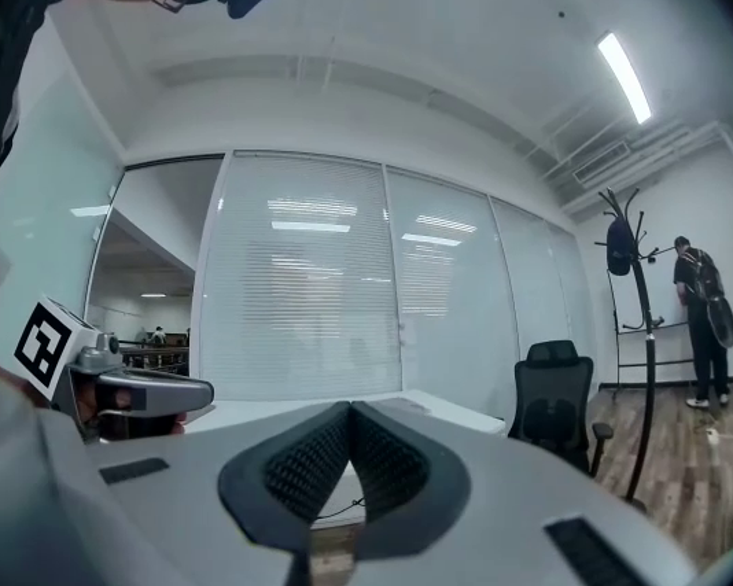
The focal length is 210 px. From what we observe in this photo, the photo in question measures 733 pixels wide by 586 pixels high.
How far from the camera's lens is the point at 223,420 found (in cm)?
59.2

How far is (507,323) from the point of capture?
144.1 cm

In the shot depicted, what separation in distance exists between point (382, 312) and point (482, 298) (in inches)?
31.23

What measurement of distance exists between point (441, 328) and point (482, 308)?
409 millimetres

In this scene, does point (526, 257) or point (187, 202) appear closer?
point (526, 257)

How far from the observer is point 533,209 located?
198.4 cm

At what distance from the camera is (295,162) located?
1.247m

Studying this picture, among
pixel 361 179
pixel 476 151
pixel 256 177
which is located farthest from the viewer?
pixel 476 151

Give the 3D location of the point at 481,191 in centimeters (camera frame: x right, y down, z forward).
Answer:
(105.6, -93.4, 169.8)

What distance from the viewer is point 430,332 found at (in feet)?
3.989

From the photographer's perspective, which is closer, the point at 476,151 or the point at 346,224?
the point at 346,224

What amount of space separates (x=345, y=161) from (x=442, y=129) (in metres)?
1.302

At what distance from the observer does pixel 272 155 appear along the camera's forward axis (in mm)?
1207

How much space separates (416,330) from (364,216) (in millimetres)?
774

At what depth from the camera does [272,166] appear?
119.1 centimetres

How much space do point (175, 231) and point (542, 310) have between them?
14.339 feet

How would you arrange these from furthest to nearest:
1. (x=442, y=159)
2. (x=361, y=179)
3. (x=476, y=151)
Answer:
(x=476, y=151)
(x=442, y=159)
(x=361, y=179)

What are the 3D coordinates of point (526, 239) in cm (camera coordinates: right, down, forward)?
(159.6, -54.4, 178.7)

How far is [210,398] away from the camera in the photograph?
0.143m

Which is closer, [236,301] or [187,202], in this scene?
[236,301]

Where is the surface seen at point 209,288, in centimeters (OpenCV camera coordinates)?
(-81.6, -2.9, 91.3)

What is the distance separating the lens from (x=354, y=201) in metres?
1.295

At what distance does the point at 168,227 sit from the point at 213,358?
8.061 feet
